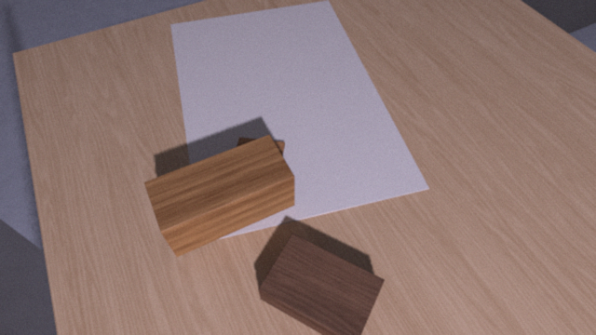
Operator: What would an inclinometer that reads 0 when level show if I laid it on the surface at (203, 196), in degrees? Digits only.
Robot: 0
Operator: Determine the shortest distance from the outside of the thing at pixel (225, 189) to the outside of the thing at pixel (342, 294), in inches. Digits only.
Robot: 1.7
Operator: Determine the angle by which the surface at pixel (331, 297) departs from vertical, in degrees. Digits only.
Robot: 90
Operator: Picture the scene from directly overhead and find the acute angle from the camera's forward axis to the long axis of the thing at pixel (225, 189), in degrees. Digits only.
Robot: 63
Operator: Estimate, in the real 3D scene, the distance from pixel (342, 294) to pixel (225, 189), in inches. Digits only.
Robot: 6.2
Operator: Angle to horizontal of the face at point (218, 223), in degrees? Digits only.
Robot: 90
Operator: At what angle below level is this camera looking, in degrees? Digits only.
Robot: 55
